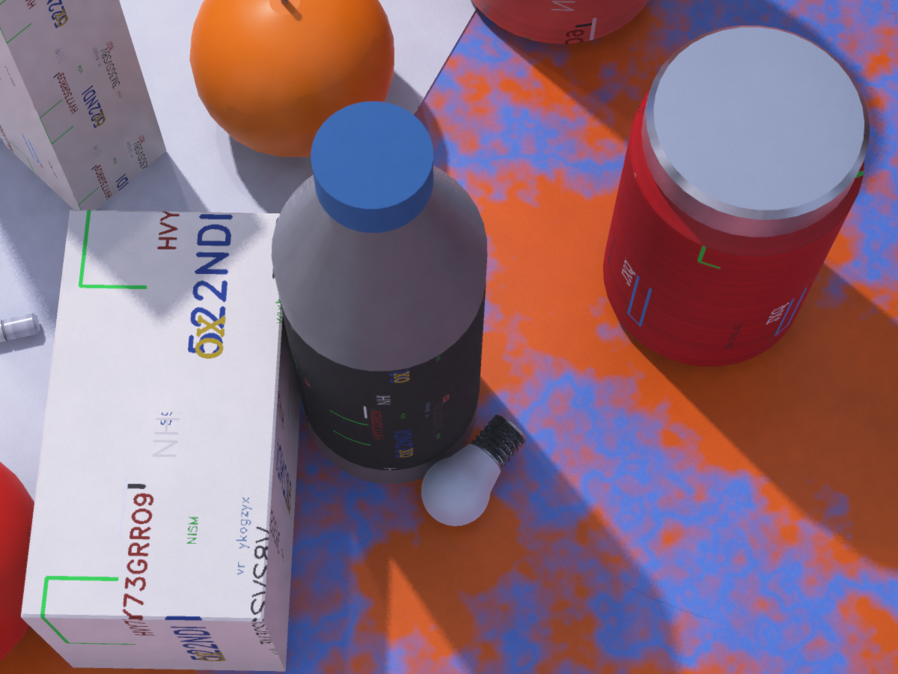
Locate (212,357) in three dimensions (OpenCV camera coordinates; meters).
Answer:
(-0.070, 0.006, 0.485)

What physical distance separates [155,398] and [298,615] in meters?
0.095

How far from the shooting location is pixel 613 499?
544 mm

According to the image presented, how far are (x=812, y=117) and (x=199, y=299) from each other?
18.9 centimetres

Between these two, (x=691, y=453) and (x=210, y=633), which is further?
(x=691, y=453)

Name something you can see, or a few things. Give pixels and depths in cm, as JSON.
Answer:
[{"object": "jar", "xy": [732, 192], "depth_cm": 46.2}, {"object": "box", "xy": [167, 448], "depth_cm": 47.4}]

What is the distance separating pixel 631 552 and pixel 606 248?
104mm

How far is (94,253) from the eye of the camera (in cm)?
49.8

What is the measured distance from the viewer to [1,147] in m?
0.594

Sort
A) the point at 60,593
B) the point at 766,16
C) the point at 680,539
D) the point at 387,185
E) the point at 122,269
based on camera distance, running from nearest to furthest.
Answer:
1. the point at 387,185
2. the point at 60,593
3. the point at 122,269
4. the point at 680,539
5. the point at 766,16

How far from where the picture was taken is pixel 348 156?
39.8 cm

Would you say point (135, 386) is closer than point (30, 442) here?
Yes

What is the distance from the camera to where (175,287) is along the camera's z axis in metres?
0.494

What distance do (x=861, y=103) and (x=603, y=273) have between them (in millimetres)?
125

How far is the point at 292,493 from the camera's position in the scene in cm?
53.4

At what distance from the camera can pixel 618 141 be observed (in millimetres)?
597

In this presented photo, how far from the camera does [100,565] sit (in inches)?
18.13

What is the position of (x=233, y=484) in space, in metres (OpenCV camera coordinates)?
(-0.062, 0.042, 0.470)
